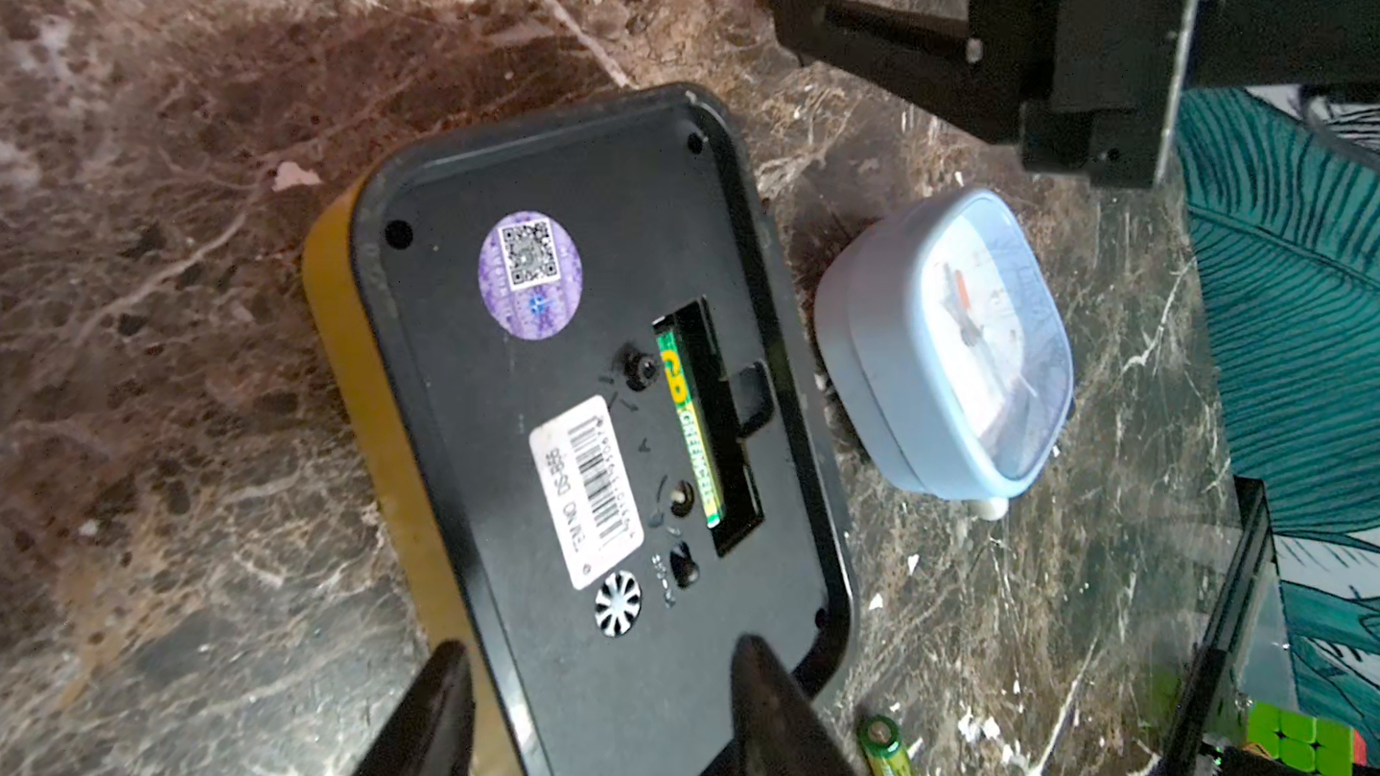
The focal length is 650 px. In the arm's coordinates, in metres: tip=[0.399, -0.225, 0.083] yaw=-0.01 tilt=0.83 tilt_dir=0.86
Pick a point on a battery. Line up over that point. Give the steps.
Battery: pixel (891, 768)
Going straight down, the gripper lands at: (510, 620)
Offset right in the image ~ 0.168 m
Offset up in the image ~ -0.085 m
Image right, in the arm's axes = (cos(yaw), sin(yaw)) = (cos(-0.01), sin(-0.01)) = (1.000, -0.010)
Image up, in the arm's axes = (-sin(yaw), cos(yaw)) = (0.010, 1.000)
Move = offset right * image right + offset up * image up = 0.168 * (1.000, -0.010) + (-0.085) * (0.010, 1.000) = (0.167, -0.087) m
Target = tip + move = (0.399, -0.225) + (0.167, -0.087) = (0.566, -0.312) m
Distance to move = sqrt(0.167**2 + (-0.087)**2) = 0.188 m
Lined up before the move (within 0.02 m)? 0.188 >= 0.02, so no
